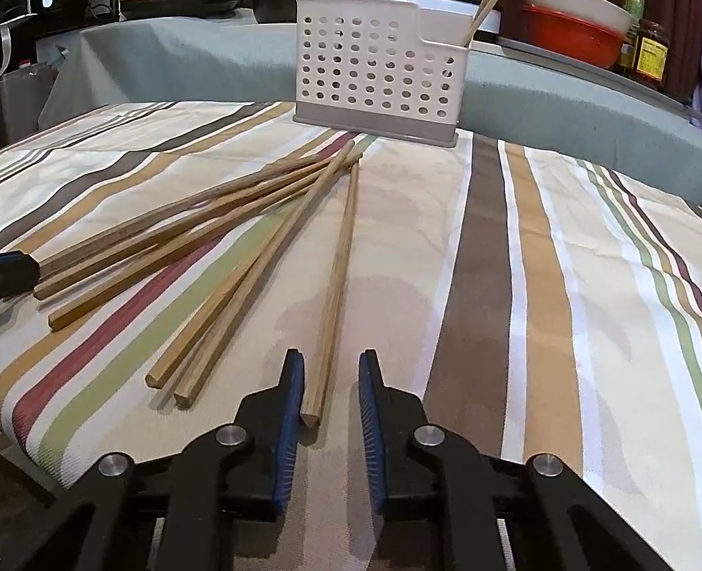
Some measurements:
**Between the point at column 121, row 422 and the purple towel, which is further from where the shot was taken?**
I don't see a purple towel.

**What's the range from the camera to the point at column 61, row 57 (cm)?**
The depth is 72.3 centimeters.

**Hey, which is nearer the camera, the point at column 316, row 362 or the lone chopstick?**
The nearer one is the point at column 316, row 362.

